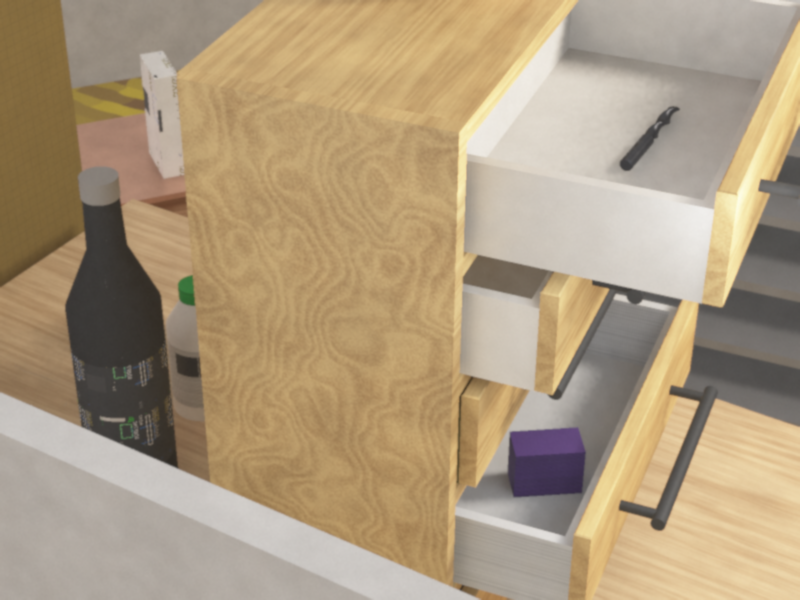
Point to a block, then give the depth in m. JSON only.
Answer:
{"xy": [546, 462], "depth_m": 1.148}

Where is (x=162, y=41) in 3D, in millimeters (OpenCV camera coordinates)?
(-591, -644, 3886)

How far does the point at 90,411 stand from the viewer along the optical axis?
1.258 metres

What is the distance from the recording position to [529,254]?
0.924m

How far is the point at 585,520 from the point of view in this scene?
1.035m

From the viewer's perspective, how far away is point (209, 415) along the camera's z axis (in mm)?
1069

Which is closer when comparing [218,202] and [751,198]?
[751,198]

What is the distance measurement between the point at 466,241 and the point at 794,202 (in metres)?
1.766

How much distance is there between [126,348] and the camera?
1218 millimetres

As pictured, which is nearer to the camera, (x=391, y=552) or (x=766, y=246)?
(x=391, y=552)

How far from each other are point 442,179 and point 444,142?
0.024 meters

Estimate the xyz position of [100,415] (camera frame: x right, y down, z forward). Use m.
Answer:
(-0.241, 0.093, 1.255)

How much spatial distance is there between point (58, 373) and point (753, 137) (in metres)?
0.790

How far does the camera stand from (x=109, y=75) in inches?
152.71

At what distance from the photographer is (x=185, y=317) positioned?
136.0 centimetres

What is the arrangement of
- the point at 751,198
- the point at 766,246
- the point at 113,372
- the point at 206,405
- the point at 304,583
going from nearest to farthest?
the point at 304,583
the point at 751,198
the point at 206,405
the point at 113,372
the point at 766,246

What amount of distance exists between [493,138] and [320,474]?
25.5 cm

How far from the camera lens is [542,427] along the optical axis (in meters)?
1.233
